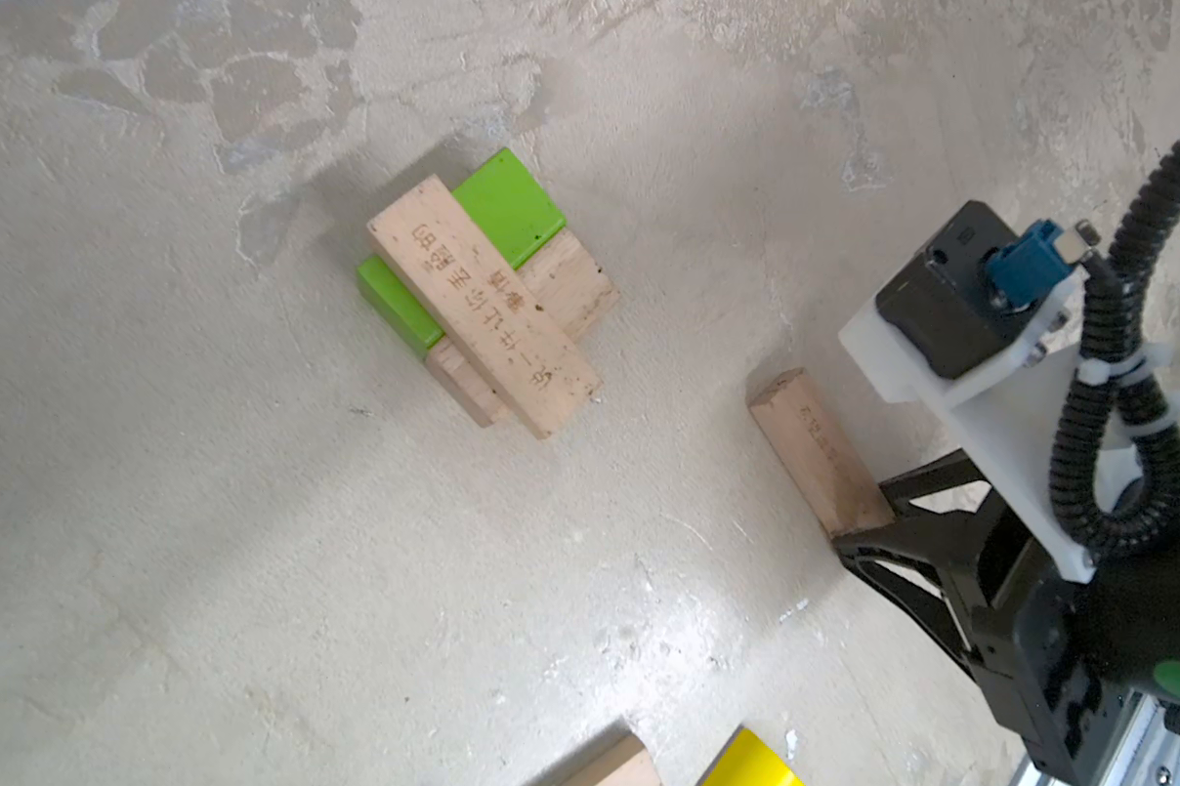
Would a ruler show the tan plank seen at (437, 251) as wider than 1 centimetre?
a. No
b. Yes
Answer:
b. Yes
